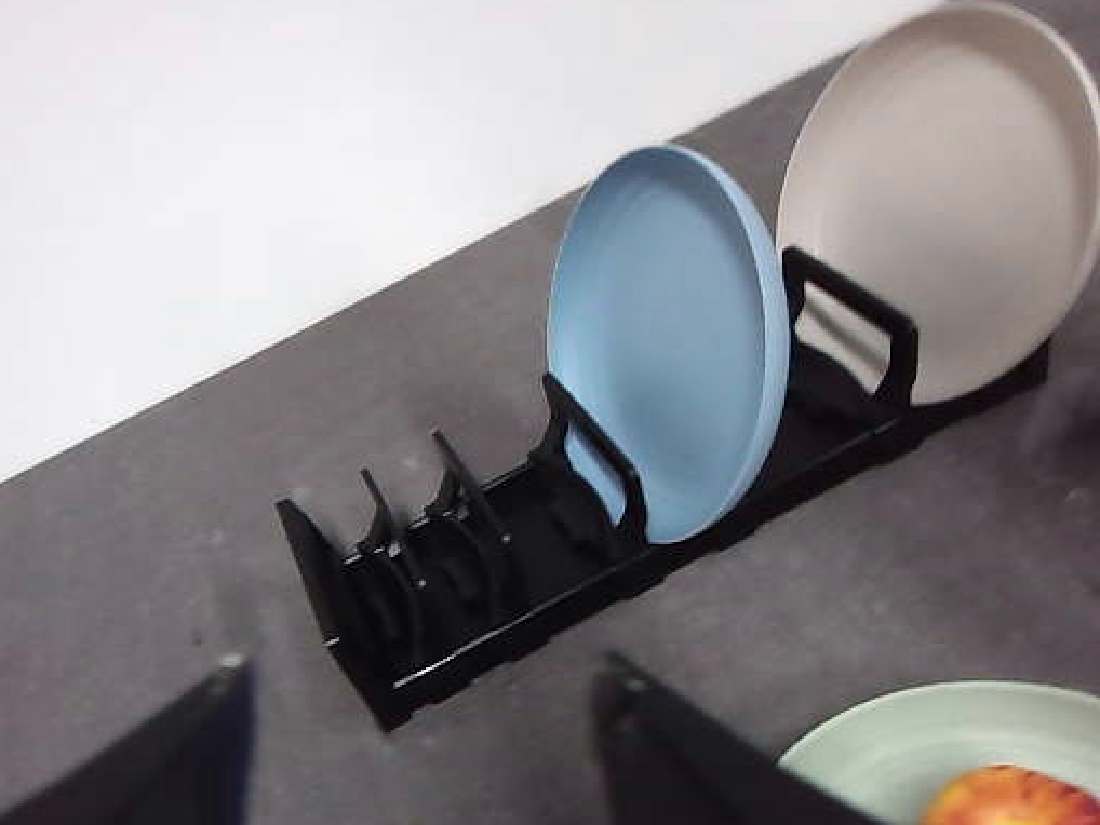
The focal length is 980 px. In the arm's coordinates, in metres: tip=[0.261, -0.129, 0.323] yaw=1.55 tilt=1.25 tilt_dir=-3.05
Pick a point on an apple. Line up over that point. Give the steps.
Apple: pixel (1012, 819)
Where the gripper would land: below the picture
Offset right in the picture ≈ 0.123 m
Offset up in the picture ≈ 0.094 m
Picture right, in the arm's axes = (cos(yaw), sin(yaw)) = (cos(1.55), sin(1.55)) = (0.021, 1.000)
Picture up, in the arm's axes = (-sin(yaw), cos(yaw)) = (-1.000, 0.021)
Move = offset right × picture right + offset up × picture up = 0.123 × (0.021, 1.000) + 0.094 × (-1.000, 0.021) = (-0.091, 0.125) m
Goal = tip + move = (0.261, -0.129) + (-0.091, 0.125) = (0.170, -0.004) m
Length of the move = √((-0.091)² + 0.125²) = 0.155 m
Already lined up (within 0.02 m)? 0.155 ≥ 0.02, so no
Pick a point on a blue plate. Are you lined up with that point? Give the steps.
Blue plate: pixel (668, 337)
Where the gripper would land: below the picture
Offset right in the picture ≈ 0.069 m
Offset up in the picture ≈ 0.370 m
Picture right, in the arm's axes = (cos(yaw), sin(yaw)) = (cos(1.55), sin(1.55)) = (0.021, 1.000)
Picture up, in the arm's axes = (-sin(yaw), cos(yaw)) = (-1.000, 0.021)
Move = offset right × picture right + offset up × picture up = 0.069 × (0.021, 1.000) + 0.370 × (-1.000, 0.021) = (-0.369, 0.077) m
Goal = tip + move = (0.261, -0.129) + (-0.369, 0.077) = (-0.108, -0.052) m
Length of the move = √((-0.369)² + 0.077²) = 0.377 m
Lined up (within 0.02 m)? 0.377 ≥ 0.02, so no
